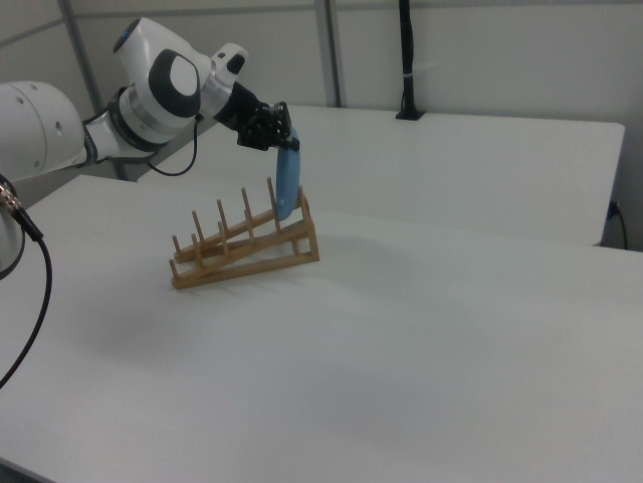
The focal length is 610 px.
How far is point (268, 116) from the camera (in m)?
1.066
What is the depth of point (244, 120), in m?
1.043
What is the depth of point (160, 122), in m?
0.902
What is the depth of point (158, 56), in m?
0.910
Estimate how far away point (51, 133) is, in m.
0.700
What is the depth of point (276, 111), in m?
1.061
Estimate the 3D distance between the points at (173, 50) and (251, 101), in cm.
16.0
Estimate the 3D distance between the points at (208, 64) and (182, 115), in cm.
13.2
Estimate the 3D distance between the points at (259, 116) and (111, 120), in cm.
25.4
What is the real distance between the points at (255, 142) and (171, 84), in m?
0.265
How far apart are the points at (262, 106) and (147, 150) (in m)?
0.221
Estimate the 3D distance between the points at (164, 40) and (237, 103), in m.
0.155
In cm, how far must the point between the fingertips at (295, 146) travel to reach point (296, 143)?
2.0
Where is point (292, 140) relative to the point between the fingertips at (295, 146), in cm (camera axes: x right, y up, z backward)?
-0.4, 0.7, 2.7
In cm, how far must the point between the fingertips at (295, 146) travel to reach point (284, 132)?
6.0
